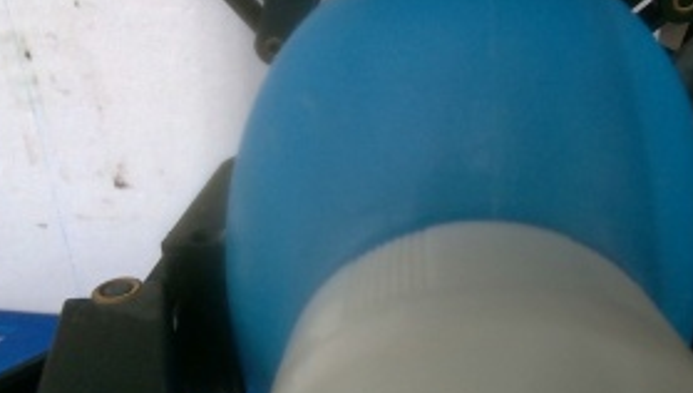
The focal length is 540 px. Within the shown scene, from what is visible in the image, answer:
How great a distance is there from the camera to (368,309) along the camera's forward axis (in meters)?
0.062

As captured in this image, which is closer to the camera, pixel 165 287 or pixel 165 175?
pixel 165 287

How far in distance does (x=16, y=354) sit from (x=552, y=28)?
316mm

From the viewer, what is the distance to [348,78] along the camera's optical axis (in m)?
0.083

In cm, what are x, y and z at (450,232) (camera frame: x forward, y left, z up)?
(7.1, -1.4, -0.5)

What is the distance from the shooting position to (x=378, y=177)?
80 mm

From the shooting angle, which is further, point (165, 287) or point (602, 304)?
point (165, 287)

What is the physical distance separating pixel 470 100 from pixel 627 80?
2.6 centimetres

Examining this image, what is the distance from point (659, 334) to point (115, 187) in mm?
279

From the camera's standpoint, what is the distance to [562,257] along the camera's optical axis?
0.218 feet

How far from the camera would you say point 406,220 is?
78 millimetres

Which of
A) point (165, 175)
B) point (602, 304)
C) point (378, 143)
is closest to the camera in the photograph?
point (602, 304)

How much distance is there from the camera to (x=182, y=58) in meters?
0.256

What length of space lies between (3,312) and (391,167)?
33.7cm

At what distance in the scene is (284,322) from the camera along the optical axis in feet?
0.284

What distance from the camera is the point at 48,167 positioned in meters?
0.291

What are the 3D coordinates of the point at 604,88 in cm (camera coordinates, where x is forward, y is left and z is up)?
(8.0, -4.0, 1.7)

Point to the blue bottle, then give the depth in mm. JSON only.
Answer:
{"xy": [465, 120], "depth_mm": 78}
